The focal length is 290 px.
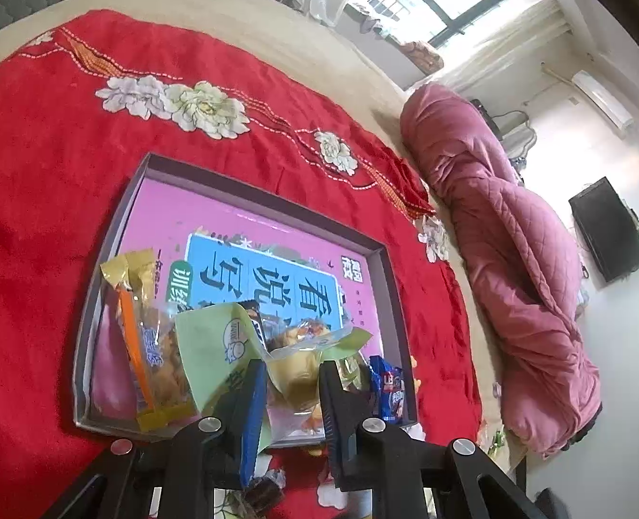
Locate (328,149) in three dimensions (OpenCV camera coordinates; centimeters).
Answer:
(1.6, -17.9, 45.4)

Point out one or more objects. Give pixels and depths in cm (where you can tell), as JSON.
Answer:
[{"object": "grey-rimmed pink box", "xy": [390, 295], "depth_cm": 34.8}, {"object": "pale green crinkly snack packet", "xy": [225, 348]}]

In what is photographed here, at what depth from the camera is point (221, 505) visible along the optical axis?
143 millimetres

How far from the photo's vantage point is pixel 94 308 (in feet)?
0.479

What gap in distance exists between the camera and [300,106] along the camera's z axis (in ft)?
1.573

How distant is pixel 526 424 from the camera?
45.5cm

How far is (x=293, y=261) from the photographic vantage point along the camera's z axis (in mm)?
302

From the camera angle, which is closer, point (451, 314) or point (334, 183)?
point (334, 183)

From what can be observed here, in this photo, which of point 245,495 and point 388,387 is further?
point 388,387

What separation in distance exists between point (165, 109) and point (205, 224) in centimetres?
17.4

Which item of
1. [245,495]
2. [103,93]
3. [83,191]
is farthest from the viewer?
[103,93]

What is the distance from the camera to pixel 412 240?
1.658ft

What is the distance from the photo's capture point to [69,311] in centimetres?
14.4

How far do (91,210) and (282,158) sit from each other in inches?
9.75

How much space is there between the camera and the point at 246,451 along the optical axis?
0.066 meters

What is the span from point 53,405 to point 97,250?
4.63 inches

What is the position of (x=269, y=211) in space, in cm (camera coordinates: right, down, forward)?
(-5.2, -5.1, 30.3)

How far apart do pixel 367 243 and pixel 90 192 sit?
31.2 cm
